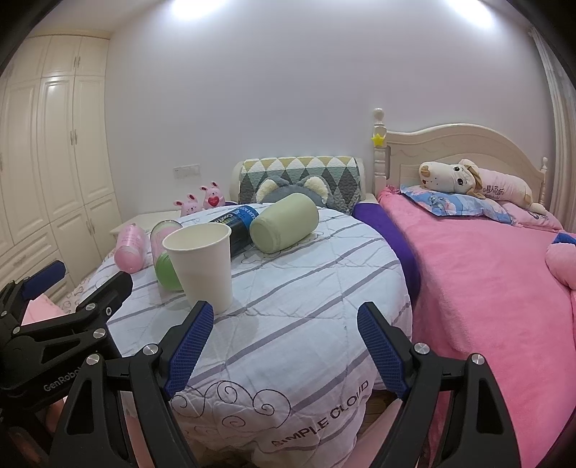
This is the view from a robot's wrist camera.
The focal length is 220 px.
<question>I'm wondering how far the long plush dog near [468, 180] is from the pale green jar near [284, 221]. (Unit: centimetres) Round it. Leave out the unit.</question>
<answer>116</answer>
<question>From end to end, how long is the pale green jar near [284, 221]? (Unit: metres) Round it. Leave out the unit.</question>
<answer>0.12</answer>
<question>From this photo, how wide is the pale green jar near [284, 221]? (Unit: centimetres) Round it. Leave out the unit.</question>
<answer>7</answer>
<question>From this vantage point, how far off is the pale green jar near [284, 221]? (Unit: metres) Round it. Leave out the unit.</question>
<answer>0.33</answer>
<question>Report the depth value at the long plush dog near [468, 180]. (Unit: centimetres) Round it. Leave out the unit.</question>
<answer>85</answer>
